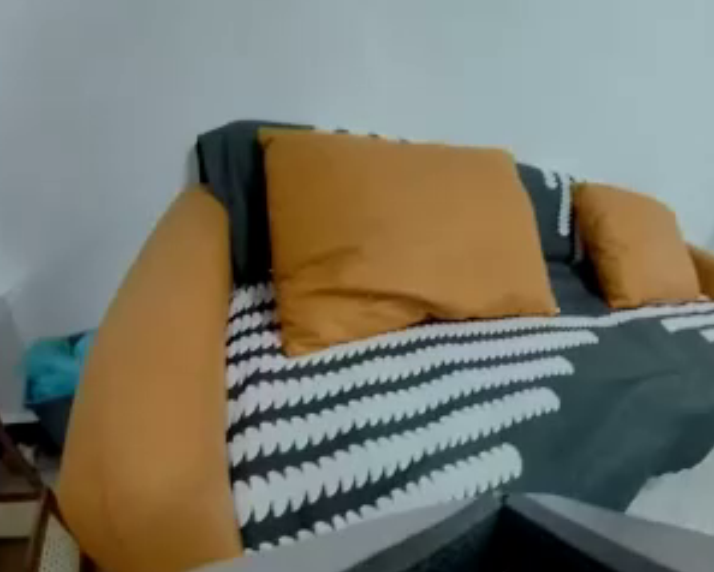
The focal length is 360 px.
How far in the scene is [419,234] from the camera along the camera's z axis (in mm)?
597

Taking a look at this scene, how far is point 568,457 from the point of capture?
1.244 ft

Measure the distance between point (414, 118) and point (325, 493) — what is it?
757 millimetres

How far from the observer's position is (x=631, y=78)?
2.762 feet

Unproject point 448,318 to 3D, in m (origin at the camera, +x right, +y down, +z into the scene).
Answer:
(0.156, 0.056, 0.622)

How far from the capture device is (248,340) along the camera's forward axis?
0.583 m

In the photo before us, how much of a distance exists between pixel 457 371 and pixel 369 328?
15.2cm

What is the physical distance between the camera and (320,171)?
0.611 meters

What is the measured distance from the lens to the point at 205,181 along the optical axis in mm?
707

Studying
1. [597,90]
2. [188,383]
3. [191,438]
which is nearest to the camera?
[191,438]

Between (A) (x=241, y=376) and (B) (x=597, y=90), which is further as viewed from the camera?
(B) (x=597, y=90)

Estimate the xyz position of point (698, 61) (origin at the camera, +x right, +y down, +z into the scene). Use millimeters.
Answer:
(1167, -925, 843)

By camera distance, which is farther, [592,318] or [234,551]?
[592,318]

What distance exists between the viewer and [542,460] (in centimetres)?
37.6

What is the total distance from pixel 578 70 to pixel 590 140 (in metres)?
0.221

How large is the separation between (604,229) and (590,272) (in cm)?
13.4

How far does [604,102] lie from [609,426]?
98.4 cm

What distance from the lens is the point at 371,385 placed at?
0.476 metres

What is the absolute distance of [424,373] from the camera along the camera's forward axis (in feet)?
1.644

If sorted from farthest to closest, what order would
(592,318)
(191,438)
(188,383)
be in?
1. (592,318)
2. (188,383)
3. (191,438)

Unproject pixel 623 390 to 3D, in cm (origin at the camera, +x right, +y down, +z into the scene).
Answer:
(42.9, 17.4, 46.6)

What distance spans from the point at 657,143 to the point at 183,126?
143.3 cm

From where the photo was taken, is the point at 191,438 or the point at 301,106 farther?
the point at 301,106
